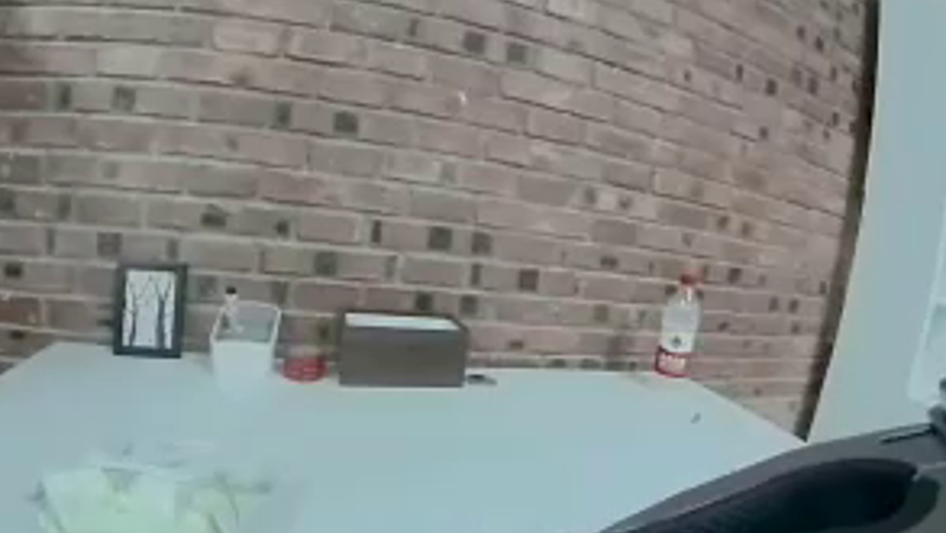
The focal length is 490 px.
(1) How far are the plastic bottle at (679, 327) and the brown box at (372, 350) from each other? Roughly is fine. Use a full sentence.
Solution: distance from the plastic bottle at (679, 327) to the brown box at (372, 350) is roughly 54 cm
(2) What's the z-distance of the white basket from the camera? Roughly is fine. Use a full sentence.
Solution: In camera coordinates, the white basket has a depth of 65 cm.
